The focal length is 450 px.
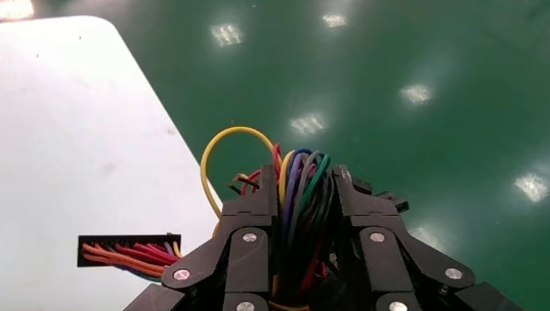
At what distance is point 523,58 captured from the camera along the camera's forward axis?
2606 mm

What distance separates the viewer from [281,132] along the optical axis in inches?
68.52

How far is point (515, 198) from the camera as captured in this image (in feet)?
5.742

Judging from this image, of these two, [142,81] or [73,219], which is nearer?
[73,219]

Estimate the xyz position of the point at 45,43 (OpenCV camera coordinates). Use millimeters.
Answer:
(-349, -170, 685)

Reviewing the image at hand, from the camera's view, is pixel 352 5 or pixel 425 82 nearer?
pixel 425 82

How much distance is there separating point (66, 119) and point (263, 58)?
154.6cm

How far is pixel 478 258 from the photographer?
1.499m

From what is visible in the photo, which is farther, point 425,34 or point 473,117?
point 425,34

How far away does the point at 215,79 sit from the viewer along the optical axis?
1.887 metres

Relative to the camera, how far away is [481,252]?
4.993 feet

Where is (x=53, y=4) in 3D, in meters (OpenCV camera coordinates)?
(-0.992, -0.676, 2.026)

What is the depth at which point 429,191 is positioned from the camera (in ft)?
5.500

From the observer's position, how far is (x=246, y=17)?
89.82 inches

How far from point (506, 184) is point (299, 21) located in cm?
128.3

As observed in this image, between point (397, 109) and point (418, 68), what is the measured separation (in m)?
0.412

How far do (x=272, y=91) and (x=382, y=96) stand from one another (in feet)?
1.699

